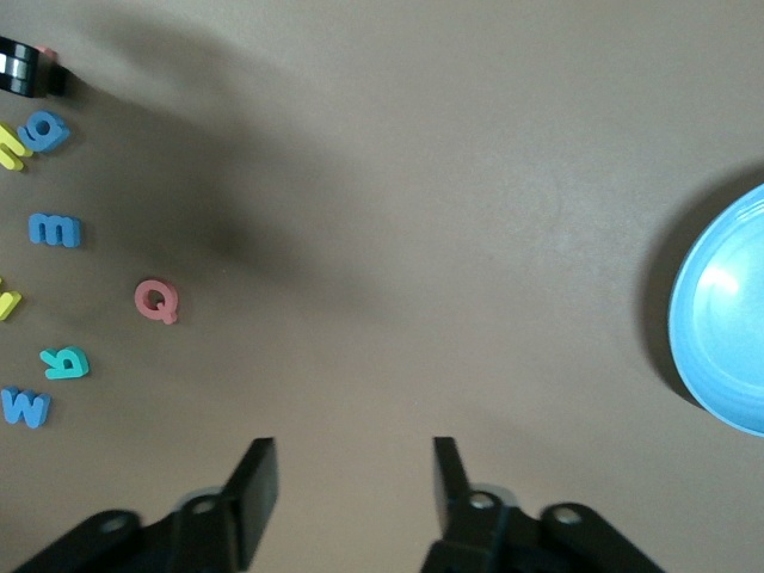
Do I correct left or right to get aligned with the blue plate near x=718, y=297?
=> right
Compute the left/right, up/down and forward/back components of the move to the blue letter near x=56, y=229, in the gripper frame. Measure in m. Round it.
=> left by 0.25 m, up by 0.08 m, forward by 0.21 m
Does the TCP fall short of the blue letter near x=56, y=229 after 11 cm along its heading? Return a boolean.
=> true
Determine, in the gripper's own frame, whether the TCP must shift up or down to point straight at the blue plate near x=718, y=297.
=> up
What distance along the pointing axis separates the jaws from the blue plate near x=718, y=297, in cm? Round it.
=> 17 cm
